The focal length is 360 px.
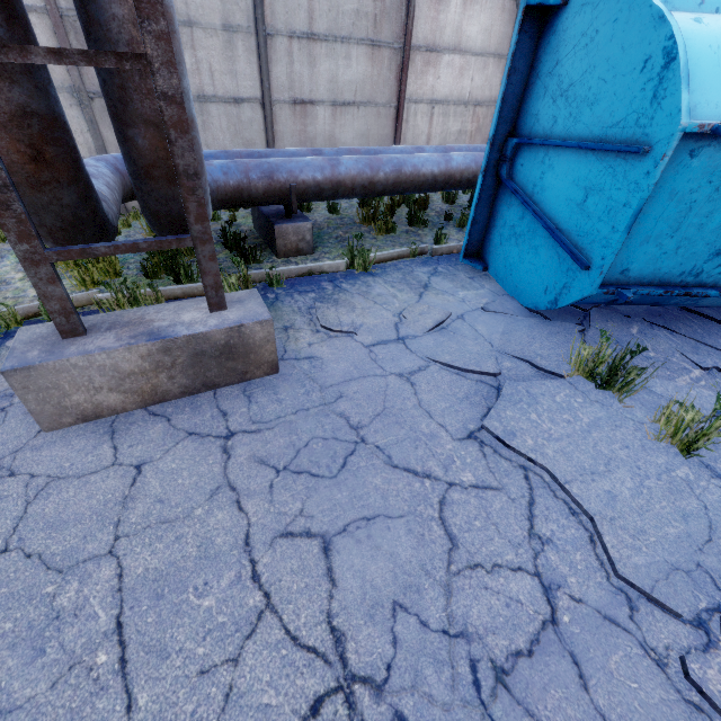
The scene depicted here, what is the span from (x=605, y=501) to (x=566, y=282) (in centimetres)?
230

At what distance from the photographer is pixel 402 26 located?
6957mm

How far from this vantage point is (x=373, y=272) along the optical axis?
520 cm

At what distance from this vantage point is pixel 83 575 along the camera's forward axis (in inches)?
75.3

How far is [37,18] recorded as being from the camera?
5090 millimetres

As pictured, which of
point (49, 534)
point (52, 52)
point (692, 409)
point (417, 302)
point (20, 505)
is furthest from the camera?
point (417, 302)

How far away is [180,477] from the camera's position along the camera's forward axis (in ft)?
7.89

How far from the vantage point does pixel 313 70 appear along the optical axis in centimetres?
675

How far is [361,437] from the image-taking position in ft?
8.97

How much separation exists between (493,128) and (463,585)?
4.68 meters

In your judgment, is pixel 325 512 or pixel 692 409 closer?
pixel 325 512

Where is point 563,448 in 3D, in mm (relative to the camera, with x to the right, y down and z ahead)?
(1481, 644, 2625)

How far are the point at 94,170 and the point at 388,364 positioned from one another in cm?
393

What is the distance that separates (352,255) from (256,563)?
4092mm

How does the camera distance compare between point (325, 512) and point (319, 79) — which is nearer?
point (325, 512)

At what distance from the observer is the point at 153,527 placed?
2127mm

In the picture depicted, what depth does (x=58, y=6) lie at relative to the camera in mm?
5031

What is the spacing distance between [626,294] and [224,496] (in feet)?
12.5

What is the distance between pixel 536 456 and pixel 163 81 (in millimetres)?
3315

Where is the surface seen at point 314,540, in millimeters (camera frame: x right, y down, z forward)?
(-266, 1049, 2105)

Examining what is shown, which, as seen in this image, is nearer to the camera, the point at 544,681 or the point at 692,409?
the point at 544,681

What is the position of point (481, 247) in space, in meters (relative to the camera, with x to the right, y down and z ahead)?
(1.78, -1.66, 5.30)

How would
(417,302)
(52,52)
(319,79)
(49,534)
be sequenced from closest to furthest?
(52,52) < (49,534) < (417,302) < (319,79)
